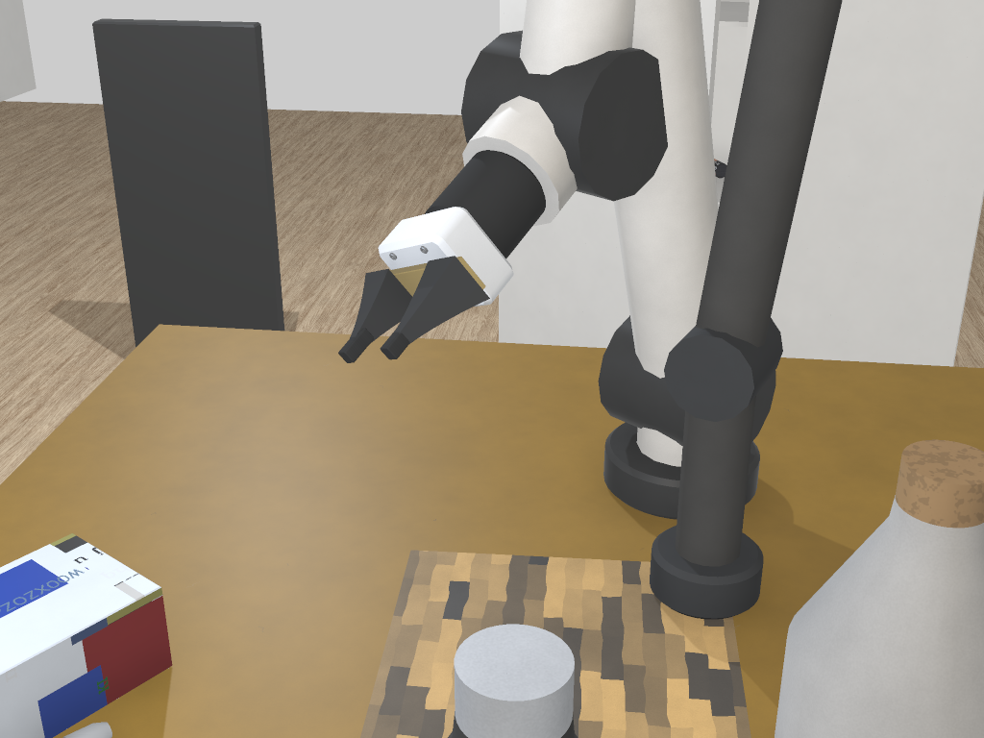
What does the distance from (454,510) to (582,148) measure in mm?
340

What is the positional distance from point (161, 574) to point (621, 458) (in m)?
0.36

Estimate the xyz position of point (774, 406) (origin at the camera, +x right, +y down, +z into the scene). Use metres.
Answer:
(0.263, 0.035, 1.124)

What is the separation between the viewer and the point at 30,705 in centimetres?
70.2

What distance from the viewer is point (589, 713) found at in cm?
74.2

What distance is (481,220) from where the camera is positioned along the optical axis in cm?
72.0

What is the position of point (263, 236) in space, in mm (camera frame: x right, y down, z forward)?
(-486, -282, 2575)

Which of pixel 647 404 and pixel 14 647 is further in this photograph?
pixel 647 404

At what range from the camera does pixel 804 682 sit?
414 millimetres

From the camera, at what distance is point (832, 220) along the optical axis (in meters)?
1.92

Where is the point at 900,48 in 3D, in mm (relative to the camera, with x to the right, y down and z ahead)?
(606, -475, 1792)

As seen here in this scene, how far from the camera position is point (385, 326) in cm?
73.4

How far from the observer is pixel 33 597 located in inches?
29.36

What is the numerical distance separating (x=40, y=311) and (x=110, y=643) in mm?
2517

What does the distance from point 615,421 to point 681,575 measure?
293 millimetres

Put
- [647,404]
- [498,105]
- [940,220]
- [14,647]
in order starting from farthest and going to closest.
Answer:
[940,220] > [647,404] > [498,105] > [14,647]

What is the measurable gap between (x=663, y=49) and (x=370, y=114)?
441.0 cm

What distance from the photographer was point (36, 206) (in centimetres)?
387.9

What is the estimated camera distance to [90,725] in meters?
0.71

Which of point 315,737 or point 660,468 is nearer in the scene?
point 315,737

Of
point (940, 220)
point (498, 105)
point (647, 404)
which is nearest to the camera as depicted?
point (498, 105)

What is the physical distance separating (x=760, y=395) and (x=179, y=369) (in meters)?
0.58

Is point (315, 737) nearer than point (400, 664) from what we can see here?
Yes
